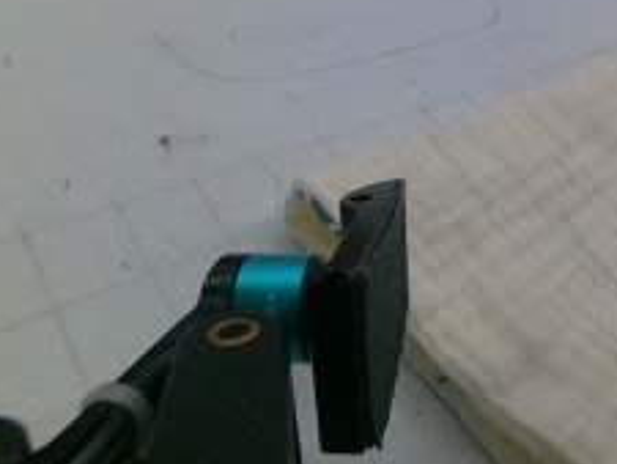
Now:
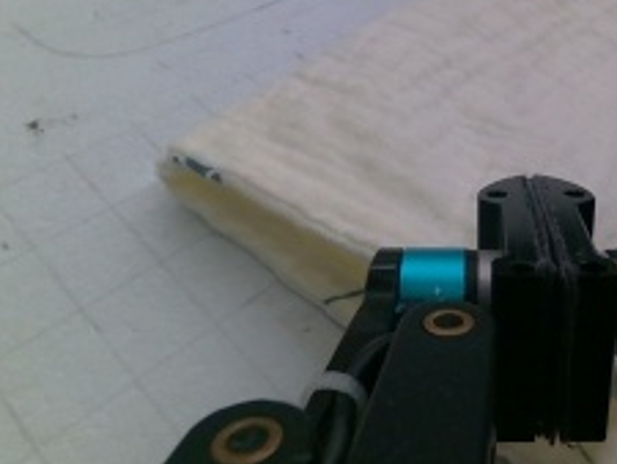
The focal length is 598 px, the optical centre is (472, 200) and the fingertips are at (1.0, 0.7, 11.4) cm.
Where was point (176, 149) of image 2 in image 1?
[304, 185]
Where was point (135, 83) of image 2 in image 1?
[263, 112]
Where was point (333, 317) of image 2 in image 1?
[445, 399]
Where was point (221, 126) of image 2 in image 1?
[349, 171]
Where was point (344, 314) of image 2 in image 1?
[456, 397]
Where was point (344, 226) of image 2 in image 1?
[460, 308]
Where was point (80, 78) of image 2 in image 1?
[212, 98]
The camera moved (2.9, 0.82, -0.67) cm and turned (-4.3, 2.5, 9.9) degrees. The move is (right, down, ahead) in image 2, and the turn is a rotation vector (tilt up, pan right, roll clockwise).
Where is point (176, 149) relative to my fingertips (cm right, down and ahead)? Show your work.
In image 1: (304, 185)
Lens distortion: small
With the camera's turn undone = (304, 185) rotated by (4.3, -2.5, -9.9) degrees = (271, 172)
Parallax in x = 271 − 176 = 95 px
Pixels from centre = 271 − 472 = -201 px
Depth = (focal length × move right − pixels from centre × move ahead) ÷ parallax = (598 × 2.9 − (-201) × (-0.67)) ÷ 95 = (1734.2 − 134.67) ÷ 95 = 1599.53 ÷ 95 = 16.8 cm
Right of the camera = (x − centre x) × depth ÷ focal length = (176 − 472) × 16.8 ÷ 598 = -8.3 cm
Down from the camera = (y − centre y) × depth ÷ focal length = (149 − 200) × 16.8 ÷ 598 = -1.4 cm
Offset = (right, down, depth) − fingertips = (-8.3, -1.4, 16.8) − (1.0, 0.7, 11.4) = (-9.3, -2.1, 5.4) cm
Between the fingers? no
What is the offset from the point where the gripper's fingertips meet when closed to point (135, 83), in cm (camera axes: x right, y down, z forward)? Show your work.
In image 1: (263, 112)
Lens distortion: small
With the camera's turn undone = (263, 112) rotated by (4.3, -2.5, -9.9) degrees = (214, 105)
Parallax in x = 214 − 135 = 79 px
Pixels from centre = 214 − 472 = -258 px
Depth = (focal length × move right − pixels from centre × move ahead) ÷ parallax = (598 × 2.9 − (-258) × (-0.67)) ÷ 79 = (1734.2 − 172.86) ÷ 79 = 1561.34 ÷ 79 = 19.8 cm
Right of the camera = (x − centre x) × depth ÷ focal length = (135 − 472) × 19.8 ÷ 598 = -11.2 cm
Down from the camera = (y − centre y) × depth ÷ focal length = (83 − 200) × 19.8 ÷ 598 = -3.9 cm
Offset = (right, down, depth) − fingertips = (-11.2, -3.9, 19.8) − (1.0, 0.7, 11.4) = (-12.2, -4.6, 8.4) cm
Between the fingers? no
